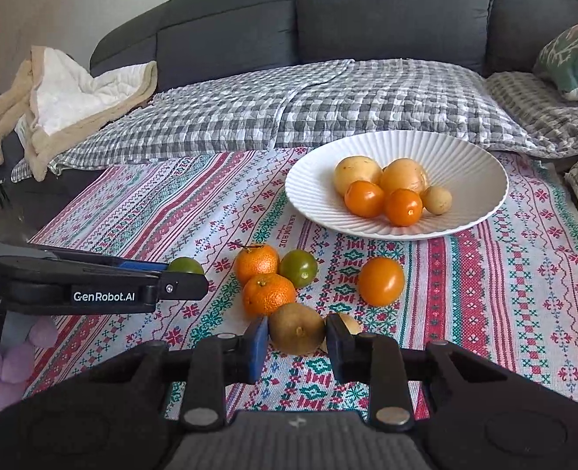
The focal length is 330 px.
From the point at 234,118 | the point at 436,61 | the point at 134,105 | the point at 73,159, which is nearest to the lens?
the point at 234,118

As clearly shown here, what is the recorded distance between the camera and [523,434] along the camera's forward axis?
40 millimetres

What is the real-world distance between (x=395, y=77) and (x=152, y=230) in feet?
1.824

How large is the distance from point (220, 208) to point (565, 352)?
0.350 metres

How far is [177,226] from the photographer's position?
0.350 m

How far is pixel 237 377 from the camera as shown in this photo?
9.3 cm

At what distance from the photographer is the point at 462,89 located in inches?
18.23

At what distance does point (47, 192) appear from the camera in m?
0.876

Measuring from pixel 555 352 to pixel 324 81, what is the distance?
1.966 feet

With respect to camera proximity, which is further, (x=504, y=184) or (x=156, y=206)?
(x=156, y=206)

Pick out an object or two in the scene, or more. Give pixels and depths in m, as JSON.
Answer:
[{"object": "orange tomato", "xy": [381, 280], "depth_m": 0.212}, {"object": "small tan fruit", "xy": [438, 199], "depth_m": 0.247}, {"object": "white ribbed plate", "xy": [465, 159], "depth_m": 0.300}, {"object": "brown kiwi", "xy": [297, 327], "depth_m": 0.135}]

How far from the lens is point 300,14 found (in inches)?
33.52

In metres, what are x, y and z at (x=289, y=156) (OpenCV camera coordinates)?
(0.000, -0.111, 0.449)

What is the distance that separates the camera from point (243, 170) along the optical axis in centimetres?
44.3

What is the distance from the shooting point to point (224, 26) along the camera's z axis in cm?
94.3

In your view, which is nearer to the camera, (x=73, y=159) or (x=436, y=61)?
(x=436, y=61)

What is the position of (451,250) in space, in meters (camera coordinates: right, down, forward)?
(0.126, 0.012, 0.230)

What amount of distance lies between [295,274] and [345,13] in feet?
2.809
